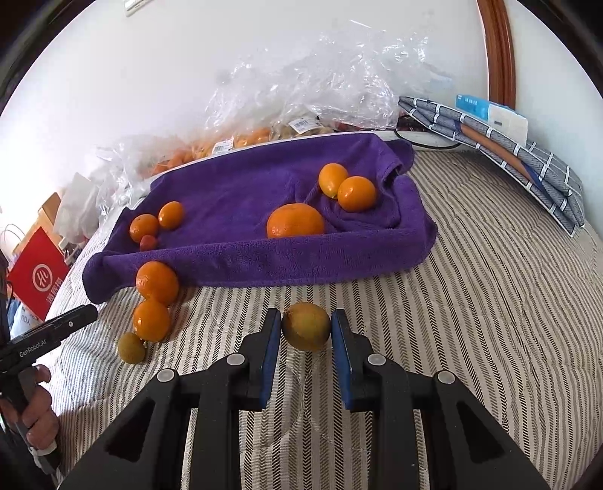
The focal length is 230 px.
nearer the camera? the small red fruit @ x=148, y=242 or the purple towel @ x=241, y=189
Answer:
The small red fruit, I think.
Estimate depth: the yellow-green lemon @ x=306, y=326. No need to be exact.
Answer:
Maybe 0.11 meters.
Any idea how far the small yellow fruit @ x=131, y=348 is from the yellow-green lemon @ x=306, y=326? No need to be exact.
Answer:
Just about 0.14 meters.
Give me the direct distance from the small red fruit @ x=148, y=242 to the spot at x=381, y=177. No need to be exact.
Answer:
Roughly 0.25 meters in a straight line.
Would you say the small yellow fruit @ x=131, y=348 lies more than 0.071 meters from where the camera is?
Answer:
yes
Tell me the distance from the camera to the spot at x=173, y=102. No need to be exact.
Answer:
Estimated at 0.38 meters.
